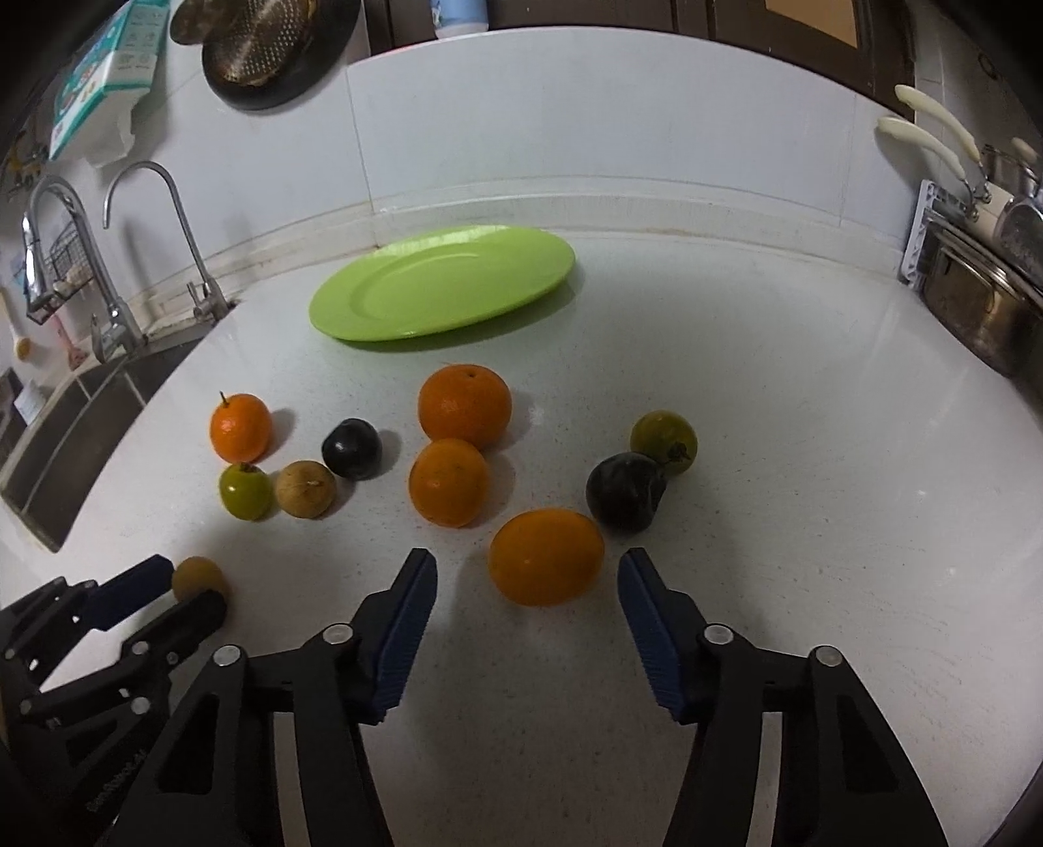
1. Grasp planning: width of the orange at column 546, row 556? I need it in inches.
Roughly 1.4 inches.
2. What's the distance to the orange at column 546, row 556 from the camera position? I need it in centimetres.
Roughly 11.6 centimetres.
